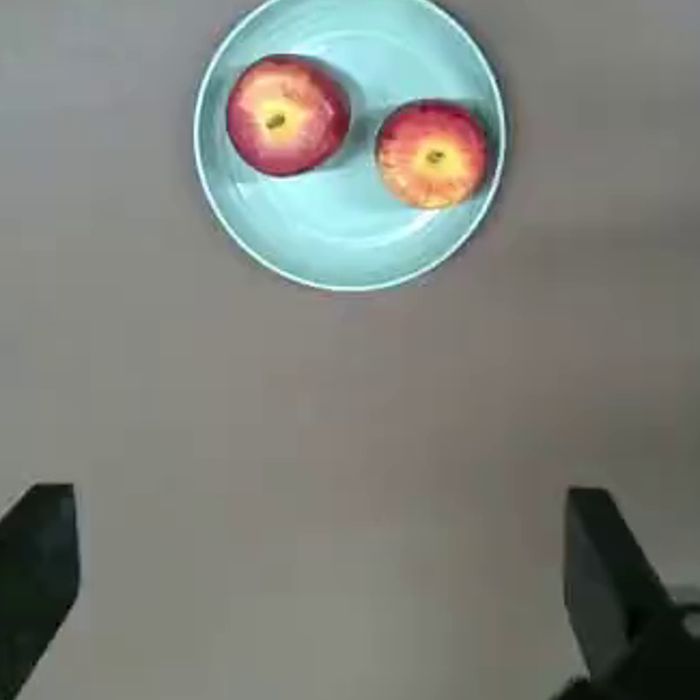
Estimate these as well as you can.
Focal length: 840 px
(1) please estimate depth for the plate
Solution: about 0.564 m
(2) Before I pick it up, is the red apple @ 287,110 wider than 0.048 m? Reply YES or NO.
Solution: YES
